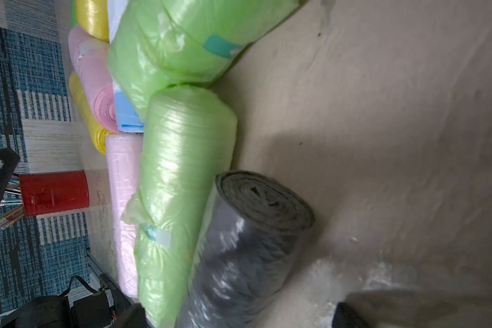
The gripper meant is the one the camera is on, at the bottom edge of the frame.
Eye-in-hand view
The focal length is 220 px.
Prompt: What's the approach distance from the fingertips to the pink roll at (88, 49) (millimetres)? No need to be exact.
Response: 179

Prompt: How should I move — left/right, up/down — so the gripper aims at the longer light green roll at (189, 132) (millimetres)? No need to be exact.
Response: 25 left and 65 up

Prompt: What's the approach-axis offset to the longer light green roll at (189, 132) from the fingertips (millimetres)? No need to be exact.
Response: 45

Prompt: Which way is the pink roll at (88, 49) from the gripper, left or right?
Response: left

